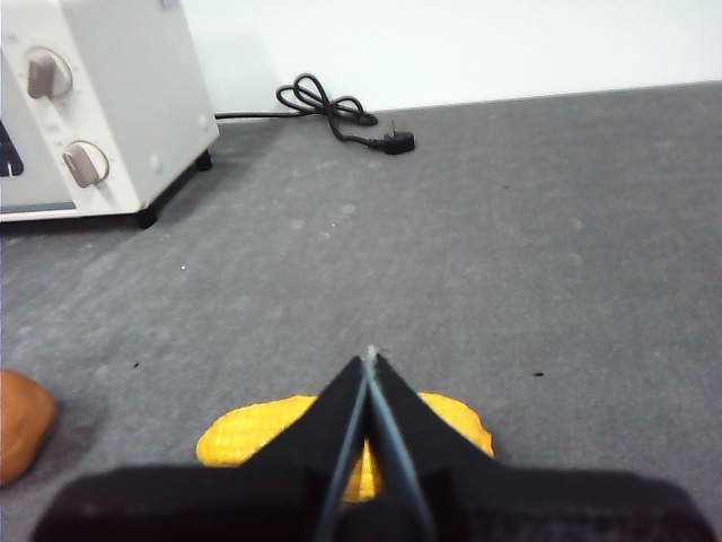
Tell me the distance between the camera and the surface at [402, 154]. Tell me briefly.
Answer: 58.9 cm.
Estimate the distance between the camera and the surface at [583, 103]. Answer in a sentence.
Answer: It's about 66.2 cm away.
Estimate the distance between the camera and the surface at [273, 455]. Answer in a sentence.
Answer: I'd estimate 8.1 cm.
Is the surface at [129, 383] more distant from the camera than 20 cm?
Answer: Yep
Looking at this photo, what's the depth of the surface at [657, 124]? Tell me briefly.
Answer: Approximately 57.2 cm.
which is nearer, the surface at [78, 447] or the surface at [279, 151]
Answer in a sentence.
Answer: The surface at [78, 447] is nearer.
